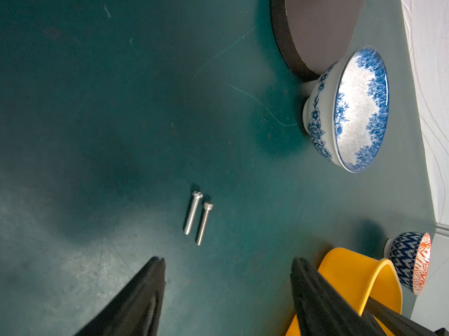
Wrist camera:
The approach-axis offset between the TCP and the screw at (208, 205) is 63 millimeters.
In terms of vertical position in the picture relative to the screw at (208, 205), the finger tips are further down.
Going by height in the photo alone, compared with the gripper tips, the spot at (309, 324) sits lower.
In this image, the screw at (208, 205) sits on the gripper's left.
